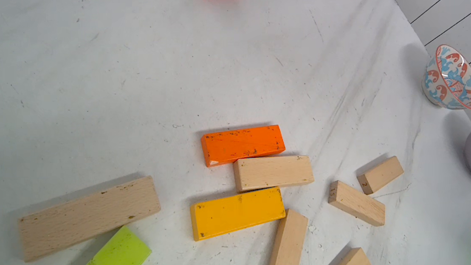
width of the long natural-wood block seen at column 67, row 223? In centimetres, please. 2.9 cm
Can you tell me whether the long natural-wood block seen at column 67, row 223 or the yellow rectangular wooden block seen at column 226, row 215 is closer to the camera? the long natural-wood block
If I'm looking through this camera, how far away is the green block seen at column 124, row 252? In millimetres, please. 213 mm
